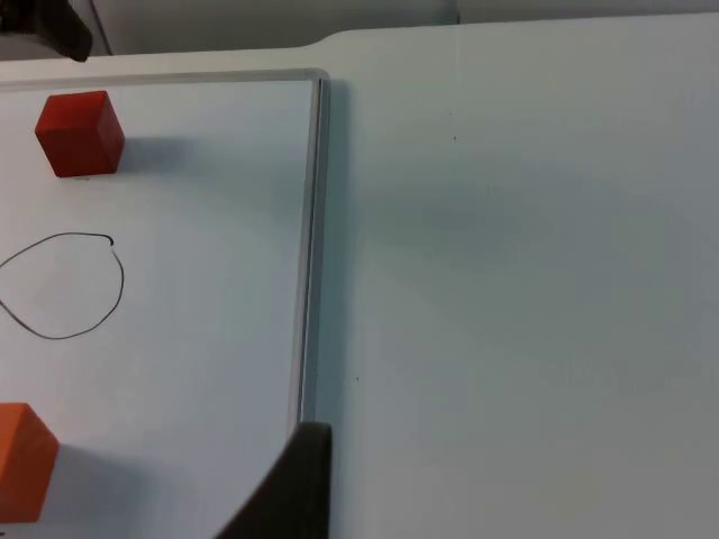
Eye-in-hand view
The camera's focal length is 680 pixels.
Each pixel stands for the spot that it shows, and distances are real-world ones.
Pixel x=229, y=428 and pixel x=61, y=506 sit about 10.2 cm from each other.
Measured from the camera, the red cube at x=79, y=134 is 54.9 cm away.
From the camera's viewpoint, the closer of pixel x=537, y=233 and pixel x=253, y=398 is pixel x=253, y=398.
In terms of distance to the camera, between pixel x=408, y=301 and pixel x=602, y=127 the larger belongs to pixel x=602, y=127.
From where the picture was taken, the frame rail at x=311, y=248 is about 51.3 cm away.
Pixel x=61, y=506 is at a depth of 39.5 cm.
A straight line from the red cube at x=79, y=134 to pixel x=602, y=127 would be 43.4 cm long.
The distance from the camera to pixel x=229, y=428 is 42.1 cm.
